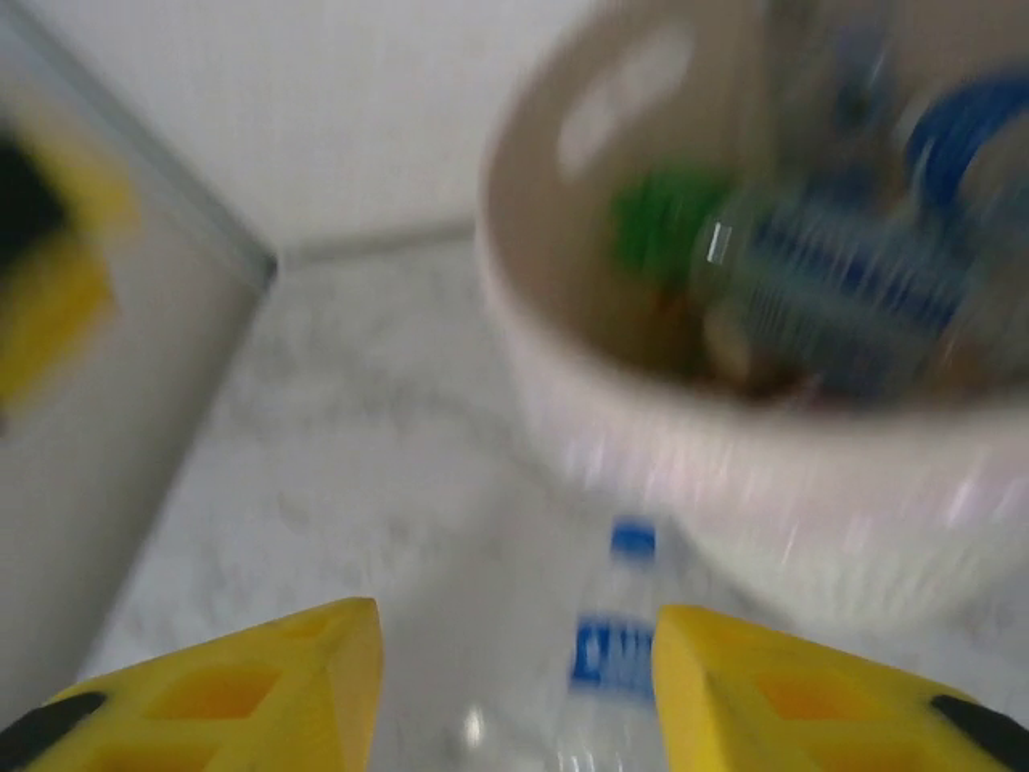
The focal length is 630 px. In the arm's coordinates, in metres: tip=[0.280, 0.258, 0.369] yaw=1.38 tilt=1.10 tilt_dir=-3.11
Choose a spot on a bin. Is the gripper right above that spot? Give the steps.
Bin: at (724, 467)
Where the gripper would land: below the picture
Error right in the picture ≈ 0.030 m
Error up in the picture ≈ 0.055 m
Picture right, in the arm's axes = (cos(yaw), sin(yaw)) = (cos(1.38), sin(1.38)) = (0.190, 0.982)
Picture up, in the arm's axes = (-sin(yaw), cos(yaw)) = (-0.982, 0.190)
Move = error right * picture right + error up * picture up = 0.030 * (0.190, 0.982) + 0.055 * (-0.982, 0.190) = (-0.048, 0.040) m
Target = tip + move = (0.280, 0.258) + (-0.048, 0.040) = (0.232, 0.298) m
Length of the move = sqrt((-0.048)^2 + 0.040^2) = 0.062 m
Lined up (within 0.02 m)? 0.062 >= 0.02, so no
